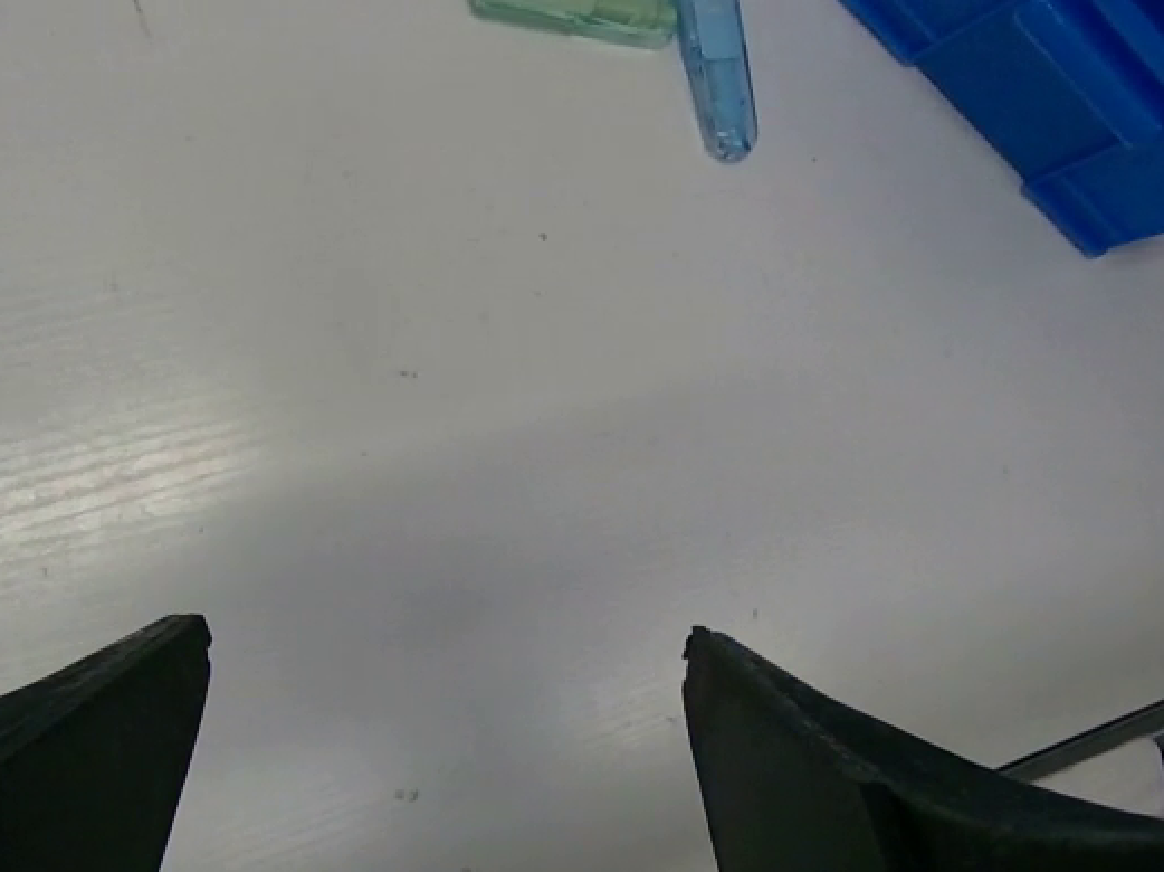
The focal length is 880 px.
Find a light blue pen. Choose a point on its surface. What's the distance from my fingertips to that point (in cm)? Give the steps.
Where the fingertips would meet: at (440, 643), depth ≈ 14.9 cm
Light blue pen: at (718, 79), depth ≈ 34.7 cm
Forward = object depth − fingertip depth = 34.7 − 14.9 = 19.8 cm
Right of the fingertips ≈ 10.3 cm
Down from the fingertips ≈ -20.2 cm
Distance = √(forward² + right² + down²) = √(19.8² + 10.3² + (-20.2)²) = 30.1 cm
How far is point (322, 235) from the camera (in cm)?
31.9
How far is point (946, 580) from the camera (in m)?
0.40
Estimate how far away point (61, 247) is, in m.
0.29
